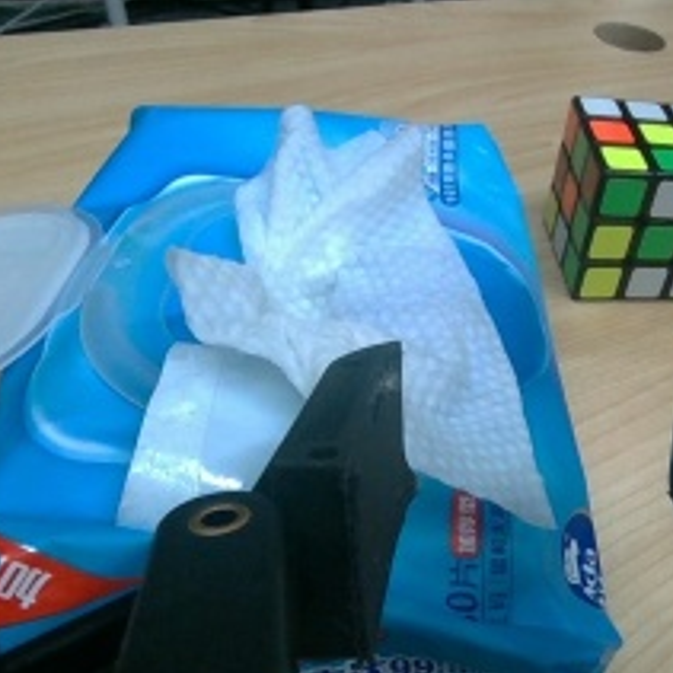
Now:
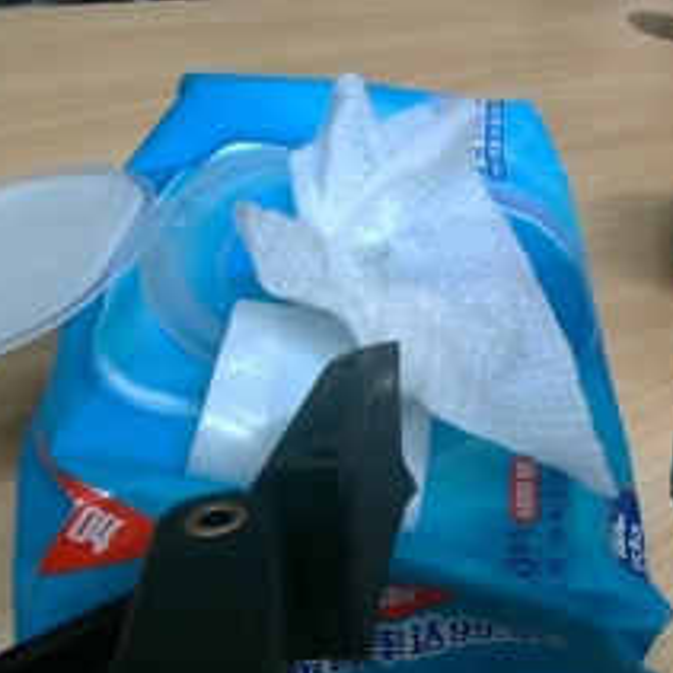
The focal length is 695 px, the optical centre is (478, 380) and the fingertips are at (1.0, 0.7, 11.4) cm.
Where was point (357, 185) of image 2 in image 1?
[303, 218]
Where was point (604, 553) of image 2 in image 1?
[549, 584]
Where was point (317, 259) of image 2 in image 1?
[251, 302]
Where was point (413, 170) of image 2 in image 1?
[359, 201]
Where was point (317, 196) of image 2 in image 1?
[262, 230]
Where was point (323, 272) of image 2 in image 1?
[258, 314]
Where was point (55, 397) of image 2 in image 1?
out of view
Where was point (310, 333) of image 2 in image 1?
[245, 376]
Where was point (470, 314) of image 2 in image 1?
[409, 348]
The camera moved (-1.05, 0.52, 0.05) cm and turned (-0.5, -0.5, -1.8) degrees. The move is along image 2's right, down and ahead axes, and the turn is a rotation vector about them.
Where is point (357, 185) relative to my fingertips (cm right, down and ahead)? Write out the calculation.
Same point in image 1: (303, 218)
Lens distortion: small
Corrected for the turn = (303, 218) rotated by (0.5, 0.5, 1.8) degrees = (314, 207)
Parallax in x = 314 - 357 = -43 px
Pixels from centre = 314 - 478 = -164 px
Depth = (focal length * move right - pixels from centre * move ahead) / parallax = (695 * (-1.05) - (-164) * 0.05) / (-43) = (-729.75 - (-8.2)) / (-43) = -721.55 / (-43) = 16.8 cm
Right of the camera = (x - centre x) * depth / focal length = (357 - 478) * 16.8 / 695 = -2.9 cm
Down from the camera = (y - centre y) * depth / focal length = (185 - 380) * 16.8 / 695 = -4.7 cm
From the fingertips = (right, down, depth) - fingertips = (-2.9, -4.7, 16.8) - (1.0, 0.7, 11.4) = (-3.9, -5.4, 5.4) cm
If I closed now, would that point be between the fingertips? no
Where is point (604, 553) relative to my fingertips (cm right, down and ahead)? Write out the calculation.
Same point in image 1: (549, 584)
Lens distortion: small
Corrected for the turn = (549, 584) rotated by (0.5, 0.5, 1.8) degrees = (549, 580)
Parallax in x = 549 - 604 = -55 px
Pixels from centre = 549 - 478 = 71 px
Depth = (focal length * move right - pixels from centre * move ahead) / parallax = (695 * (-1.05) - 71 * 0.05) / (-55) = (-729.75 - 3.55) / (-55) = -733.3 / (-55) = 13.3 cm
Right of the camera = (x - centre x) * depth / focal length = (604 - 478) * 13.3 / 695 = 2.4 cm
Down from the camera = (y - centre y) * depth / focal length = (553 - 380) * 13.3 / 695 = 3.3 cm
From the fingertips = (right, down, depth) - fingertips = (2.4, 3.3, 13.3) - (1.0, 0.7, 11.4) = (1.4, 2.6, 1.9) cm
If I closed now, would that point be between the fingertips? no
